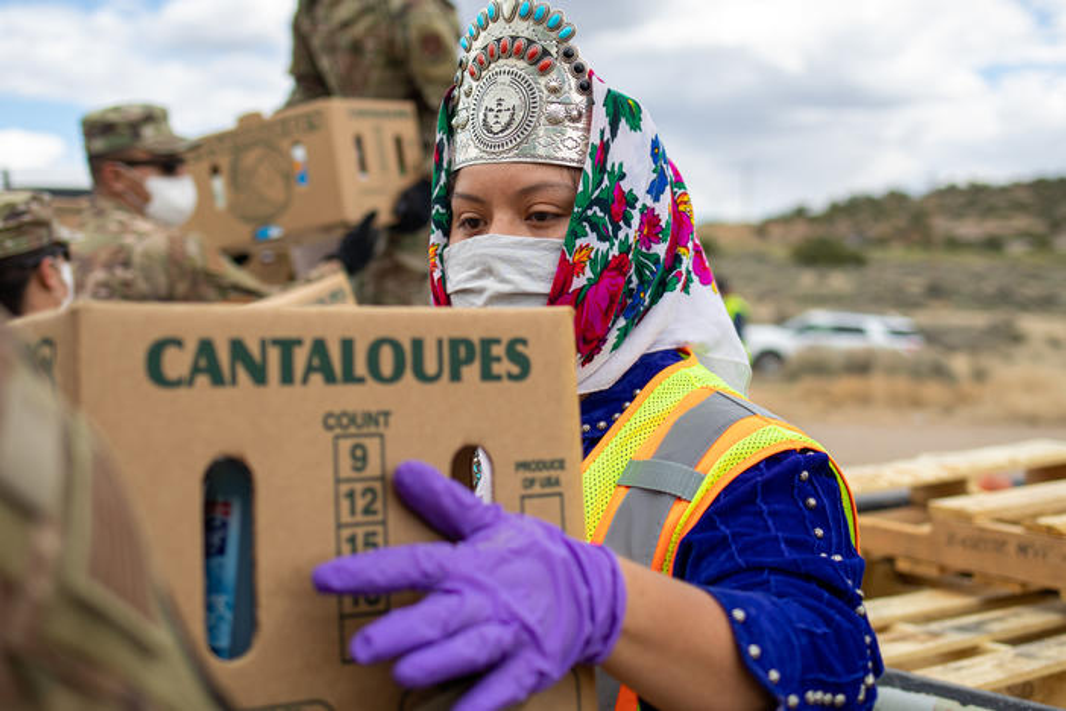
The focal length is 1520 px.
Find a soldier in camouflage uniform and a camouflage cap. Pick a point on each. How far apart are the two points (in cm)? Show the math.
Soldier in camouflage uniform: at (131, 224), depth ≈ 290.5 cm
Camouflage cap: at (131, 131), depth ≈ 310.8 cm
Gap across the image ≈ 21.4 cm
Depth gap = 310.8 - 290.5 = 20.3 cm
Total distance = √(gap across the image² + depth gap²) = √(21.4² + 20.3²) = 29.5 cm
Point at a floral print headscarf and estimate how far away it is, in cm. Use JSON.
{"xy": [621, 254], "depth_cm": 177.1}
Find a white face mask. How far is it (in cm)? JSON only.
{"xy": [501, 271], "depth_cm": 175.6}
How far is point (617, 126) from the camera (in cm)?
179.0
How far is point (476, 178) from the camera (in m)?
1.80
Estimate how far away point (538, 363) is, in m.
1.53
